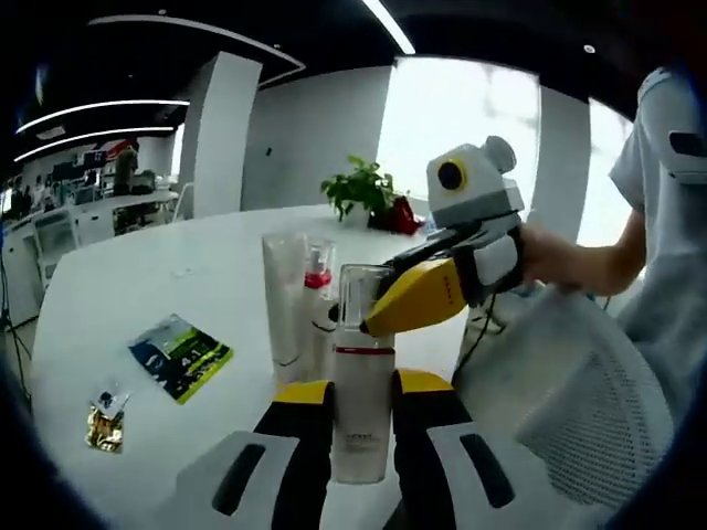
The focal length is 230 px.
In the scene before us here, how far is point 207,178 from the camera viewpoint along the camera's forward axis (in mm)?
2253

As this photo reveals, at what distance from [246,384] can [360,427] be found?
21.7cm

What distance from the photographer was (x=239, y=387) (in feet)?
0.76

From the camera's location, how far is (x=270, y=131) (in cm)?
295.9

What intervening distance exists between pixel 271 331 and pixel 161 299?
1.036 feet

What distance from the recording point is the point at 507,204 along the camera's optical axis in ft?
0.47

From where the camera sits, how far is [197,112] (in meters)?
1.86

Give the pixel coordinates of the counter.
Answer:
(133,282)

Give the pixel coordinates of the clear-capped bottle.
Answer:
(362, 403)

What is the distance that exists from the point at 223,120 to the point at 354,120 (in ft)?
5.35

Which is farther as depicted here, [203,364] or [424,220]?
[424,220]

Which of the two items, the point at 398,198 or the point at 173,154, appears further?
the point at 173,154

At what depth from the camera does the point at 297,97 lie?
2.64m

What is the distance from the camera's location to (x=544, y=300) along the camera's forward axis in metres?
0.22

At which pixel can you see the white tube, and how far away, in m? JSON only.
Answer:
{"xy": [284, 304], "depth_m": 0.217}

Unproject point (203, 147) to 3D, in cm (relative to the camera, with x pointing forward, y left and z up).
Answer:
(204.6, 180.9, 138.2)

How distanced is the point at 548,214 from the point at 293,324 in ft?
8.50

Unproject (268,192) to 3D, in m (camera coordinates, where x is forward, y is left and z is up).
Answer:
(3.217, 1.337, 1.089)

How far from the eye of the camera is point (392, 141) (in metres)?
2.36

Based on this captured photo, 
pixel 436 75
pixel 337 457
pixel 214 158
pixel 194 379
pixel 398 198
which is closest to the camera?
pixel 337 457
